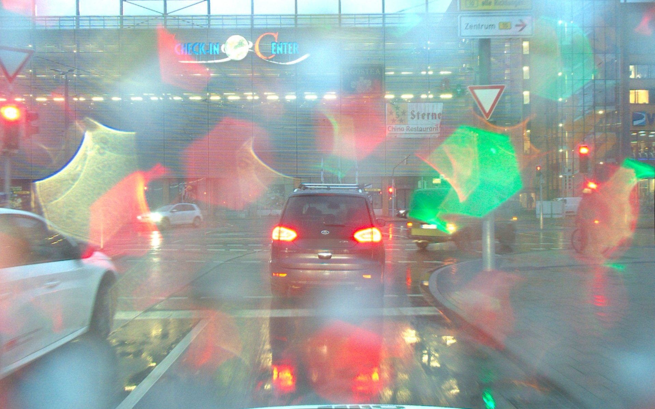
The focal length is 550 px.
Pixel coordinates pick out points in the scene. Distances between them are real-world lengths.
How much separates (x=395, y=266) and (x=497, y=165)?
6236cm

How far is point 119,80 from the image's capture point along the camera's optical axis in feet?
220

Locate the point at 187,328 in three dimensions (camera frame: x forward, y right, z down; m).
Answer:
(6.97, -1.84, 1.53)

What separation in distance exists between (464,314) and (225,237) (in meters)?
3.54

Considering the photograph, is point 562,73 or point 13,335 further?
point 562,73

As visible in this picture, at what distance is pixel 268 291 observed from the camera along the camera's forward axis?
797cm

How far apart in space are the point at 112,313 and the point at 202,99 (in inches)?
2499

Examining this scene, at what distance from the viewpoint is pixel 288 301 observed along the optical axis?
797 cm

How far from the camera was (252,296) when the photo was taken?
8812 millimetres

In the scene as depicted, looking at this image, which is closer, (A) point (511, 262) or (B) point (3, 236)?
(B) point (3, 236)

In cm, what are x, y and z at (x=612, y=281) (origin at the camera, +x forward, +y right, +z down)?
(969, 492, 135)

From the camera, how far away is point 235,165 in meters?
66.8

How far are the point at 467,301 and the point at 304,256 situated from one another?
2.69 metres

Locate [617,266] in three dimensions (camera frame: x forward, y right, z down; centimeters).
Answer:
(1180, 611, 133)

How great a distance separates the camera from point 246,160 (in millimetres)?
66797

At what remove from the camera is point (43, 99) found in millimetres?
11351

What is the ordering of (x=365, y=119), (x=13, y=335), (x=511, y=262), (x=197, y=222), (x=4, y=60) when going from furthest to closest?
(x=365, y=119)
(x=197, y=222)
(x=511, y=262)
(x=4, y=60)
(x=13, y=335)

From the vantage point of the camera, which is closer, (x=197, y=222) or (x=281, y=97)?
(x=197, y=222)

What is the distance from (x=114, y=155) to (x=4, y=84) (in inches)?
2348

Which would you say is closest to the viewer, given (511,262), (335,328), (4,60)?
(335,328)

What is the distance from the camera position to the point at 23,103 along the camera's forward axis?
1117 cm

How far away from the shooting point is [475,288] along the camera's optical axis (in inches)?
387

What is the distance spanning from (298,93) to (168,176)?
60.8 feet
